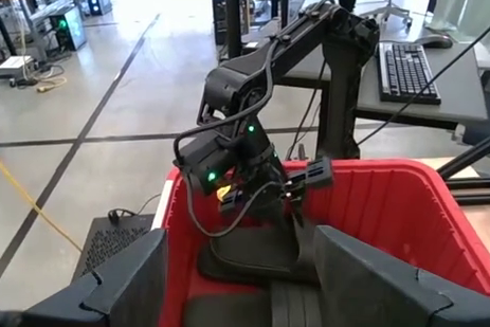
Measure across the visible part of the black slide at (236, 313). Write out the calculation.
True size ≈ 21.3 cm
Endpoints: (184, 312), (322, 317)
Size in pixels = √((322 - 184)² + (317 - 312)²) = 138 px
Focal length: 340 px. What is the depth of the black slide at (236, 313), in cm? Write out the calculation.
Depth = focal length × true size / size in pixels = 340 × 21.3 / 138 = 52.5 cm
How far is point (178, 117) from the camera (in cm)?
296.8
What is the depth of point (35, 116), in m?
3.26
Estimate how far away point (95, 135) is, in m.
2.87
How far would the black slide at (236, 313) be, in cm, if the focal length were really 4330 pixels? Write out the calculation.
Depth = focal length × true size / size in pixels = 4330 × 21.3 / 138 = 668.3 cm
